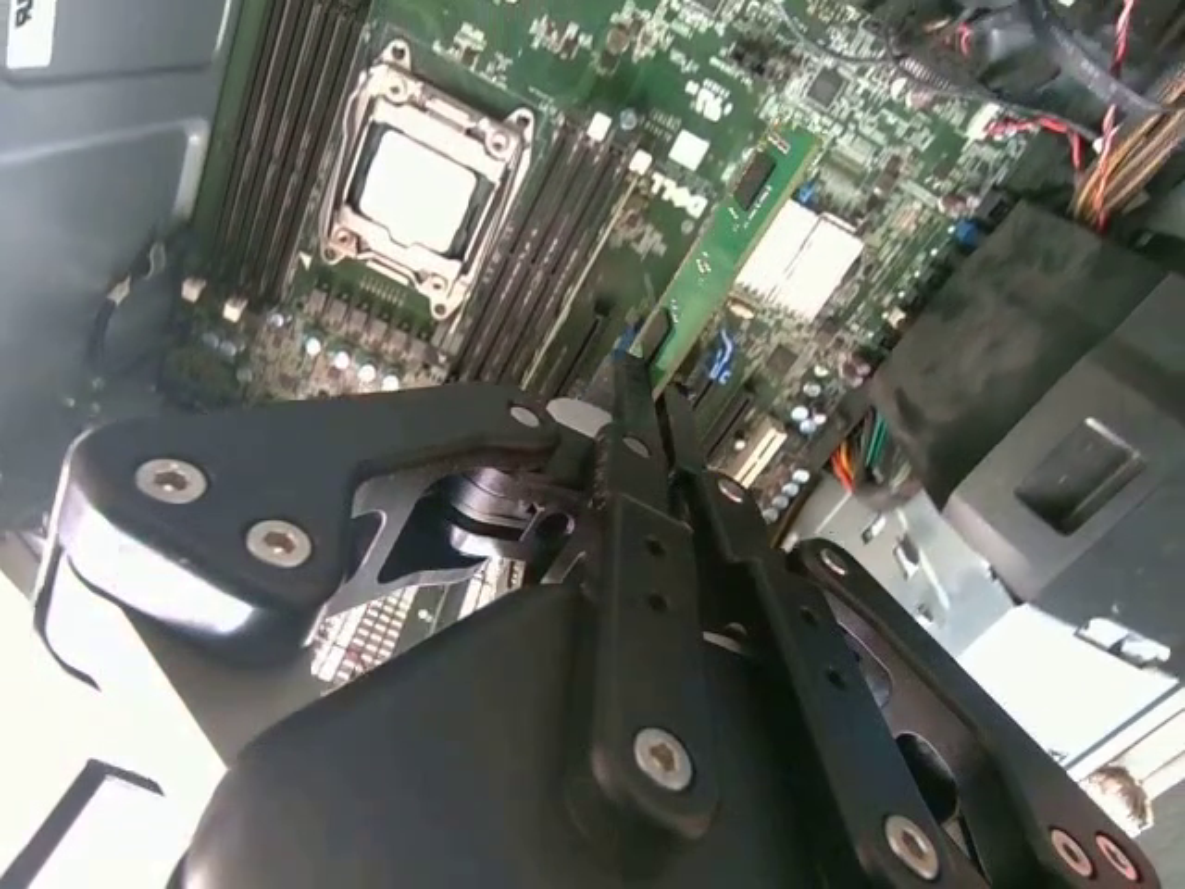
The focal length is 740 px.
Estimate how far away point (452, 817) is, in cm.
6.0
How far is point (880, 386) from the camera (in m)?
0.32
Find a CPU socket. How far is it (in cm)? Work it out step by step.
Pixel: (426, 184)
Opposite edges: (372, 267), (458, 101)
Apparent size = √((458 − 372)² + (267 − 101)²) = 187 px
True size ≈ 8.3 cm
Depth = focal length × true size / apparent size = 740 × 8.3 / 187 = 32.8 cm
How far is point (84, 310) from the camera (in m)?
0.29
